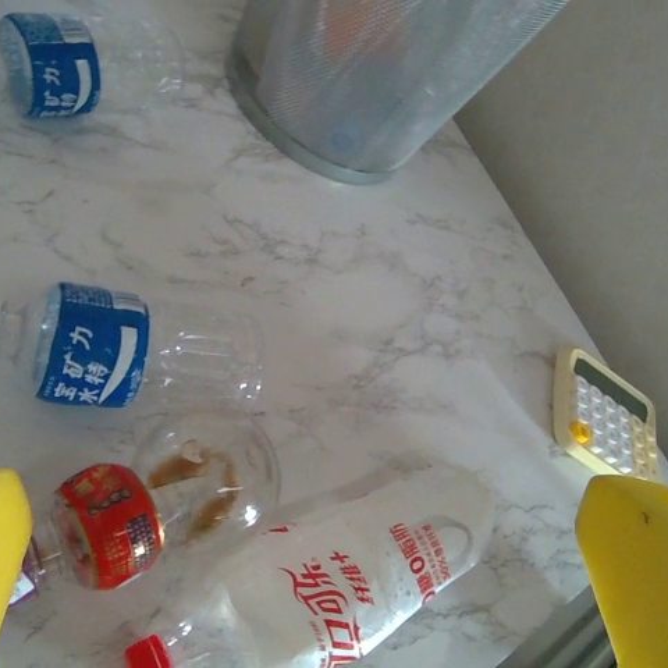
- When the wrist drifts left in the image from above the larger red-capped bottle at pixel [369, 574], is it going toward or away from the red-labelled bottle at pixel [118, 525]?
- Toward
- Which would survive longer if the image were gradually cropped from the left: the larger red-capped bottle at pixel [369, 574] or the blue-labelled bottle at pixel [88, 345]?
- The larger red-capped bottle
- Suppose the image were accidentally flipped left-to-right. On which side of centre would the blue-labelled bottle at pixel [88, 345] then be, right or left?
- Right
